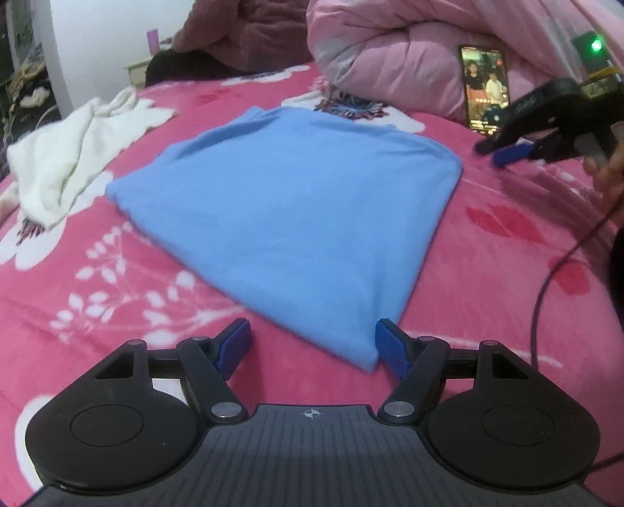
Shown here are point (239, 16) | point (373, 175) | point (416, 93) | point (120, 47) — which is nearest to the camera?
point (373, 175)

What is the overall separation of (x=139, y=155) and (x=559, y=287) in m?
0.487

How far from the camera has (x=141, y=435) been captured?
0.046m

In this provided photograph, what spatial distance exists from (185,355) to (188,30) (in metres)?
0.831

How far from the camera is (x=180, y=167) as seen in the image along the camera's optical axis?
0.257 m

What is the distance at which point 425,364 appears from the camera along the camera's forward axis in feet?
0.256

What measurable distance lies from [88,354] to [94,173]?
0.949 ft

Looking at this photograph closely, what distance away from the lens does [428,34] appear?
30.1 cm

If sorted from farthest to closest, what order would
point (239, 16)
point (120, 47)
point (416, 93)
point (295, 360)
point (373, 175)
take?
point (120, 47) → point (239, 16) → point (416, 93) → point (373, 175) → point (295, 360)

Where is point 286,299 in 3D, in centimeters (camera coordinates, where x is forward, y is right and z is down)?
(16.4, -1.6, 2.5)

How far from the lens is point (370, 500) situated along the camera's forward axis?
3.6 cm

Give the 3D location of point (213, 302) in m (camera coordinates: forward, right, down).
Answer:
(0.170, -0.062, 0.029)

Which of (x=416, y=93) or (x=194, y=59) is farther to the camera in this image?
(x=194, y=59)

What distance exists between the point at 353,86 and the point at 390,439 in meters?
0.442

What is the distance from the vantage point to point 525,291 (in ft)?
0.544

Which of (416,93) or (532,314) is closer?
(532,314)

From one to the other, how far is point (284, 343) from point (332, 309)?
0.106 ft

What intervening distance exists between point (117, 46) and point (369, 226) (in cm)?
181.3

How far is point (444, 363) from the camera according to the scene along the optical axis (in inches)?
3.12

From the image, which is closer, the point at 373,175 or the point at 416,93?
the point at 373,175

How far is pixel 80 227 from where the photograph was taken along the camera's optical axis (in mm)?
229

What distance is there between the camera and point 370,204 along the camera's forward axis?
0.216m

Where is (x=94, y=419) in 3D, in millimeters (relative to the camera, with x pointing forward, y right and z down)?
(45, -52, 39)
